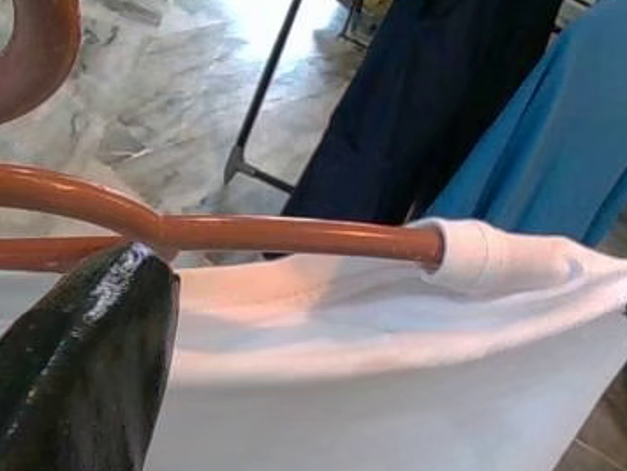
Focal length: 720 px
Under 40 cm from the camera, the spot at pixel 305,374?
yes
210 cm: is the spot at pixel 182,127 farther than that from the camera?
no
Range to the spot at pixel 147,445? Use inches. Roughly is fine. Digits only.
4
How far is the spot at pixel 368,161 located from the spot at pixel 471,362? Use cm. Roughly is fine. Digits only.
46
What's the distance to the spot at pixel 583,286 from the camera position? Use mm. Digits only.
220
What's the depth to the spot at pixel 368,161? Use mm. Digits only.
660
